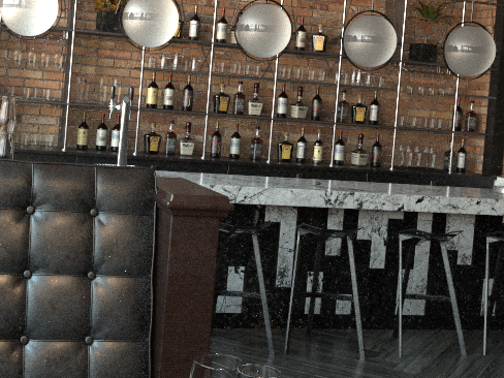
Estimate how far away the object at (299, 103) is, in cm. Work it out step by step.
Edges: (301, 85), (299, 119)
True span ~ 28.6 cm
Apparent span = sqrt((301 - 299)**2 + (119 - 85)**2) = 34 px
Focal length ~ 920 px
Distance from the camera = focal length * true span / apparent span = 920 * 28.6 / 34 = 773.9 cm
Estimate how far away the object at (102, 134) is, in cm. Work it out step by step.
Edges: (103, 114), (101, 151)
True span ~ 29.7 cm
Apparent span = sqrt((103 - 101)**2 + (151 - 114)**2) = 37 px
Distance from the camera = focal length * true span / apparent span = 920 * 29.7 / 37 = 738.5 cm
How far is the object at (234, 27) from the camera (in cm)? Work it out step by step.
Edges: (236, 10), (233, 44)
True span ~ 28.4 cm
Apparent span = sqrt((236 - 233)**2 + (44 - 10)**2) = 34 px
Distance from the camera = focal length * true span / apparent span = 920 * 28.4 / 34 = 768.5 cm
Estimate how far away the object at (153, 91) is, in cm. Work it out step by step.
Edges: (152, 77), (151, 108)
True span ~ 25.3 cm
Apparent span = sqrt((152 - 151)**2 + (108 - 77)**2) = 31 px
Distance from the camera = focal length * true span / apparent span = 920 * 25.3 / 31 = 750.8 cm
